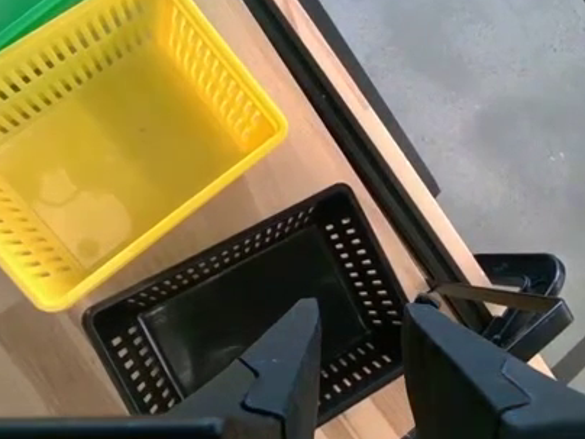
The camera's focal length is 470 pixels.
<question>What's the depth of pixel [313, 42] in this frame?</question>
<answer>365 mm</answer>
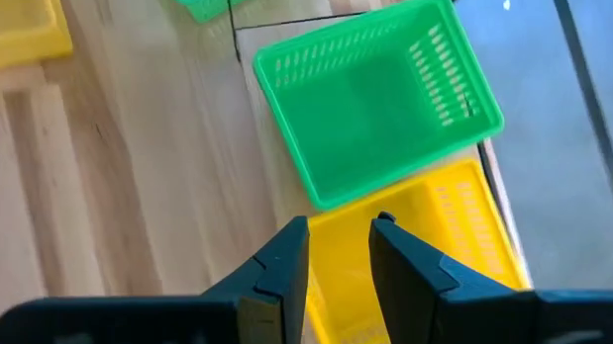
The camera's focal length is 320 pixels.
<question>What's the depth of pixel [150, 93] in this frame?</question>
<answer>301 mm</answer>
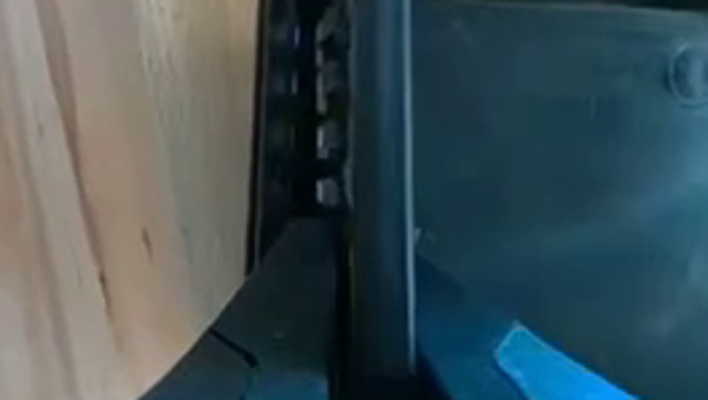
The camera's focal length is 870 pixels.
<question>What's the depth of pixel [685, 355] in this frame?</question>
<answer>172 mm</answer>
